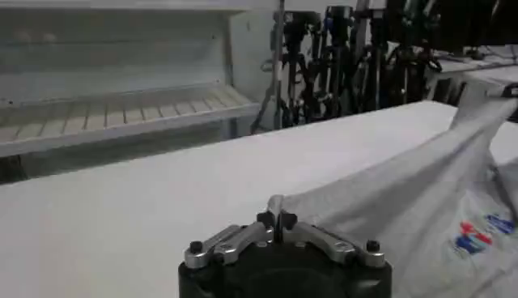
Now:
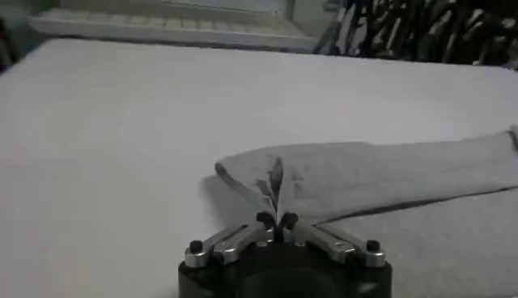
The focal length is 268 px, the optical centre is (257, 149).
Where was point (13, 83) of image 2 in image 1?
out of view
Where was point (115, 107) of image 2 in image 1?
out of view
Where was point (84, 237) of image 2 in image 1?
out of view
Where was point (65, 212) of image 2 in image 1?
out of view
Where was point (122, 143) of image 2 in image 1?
out of view
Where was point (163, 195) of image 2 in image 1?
out of view
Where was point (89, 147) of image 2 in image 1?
out of view
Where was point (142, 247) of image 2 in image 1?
out of view
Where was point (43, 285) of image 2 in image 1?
out of view
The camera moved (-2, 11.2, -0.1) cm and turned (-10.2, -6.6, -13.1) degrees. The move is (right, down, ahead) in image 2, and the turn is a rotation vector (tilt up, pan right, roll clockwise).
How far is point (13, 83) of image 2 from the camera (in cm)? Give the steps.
In image 1: out of view, so can't triangulate
Estimated depth ≈ 33.6 cm
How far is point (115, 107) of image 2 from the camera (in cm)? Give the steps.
In image 1: out of view, so can't triangulate
Estimated depth ≈ 31.9 cm
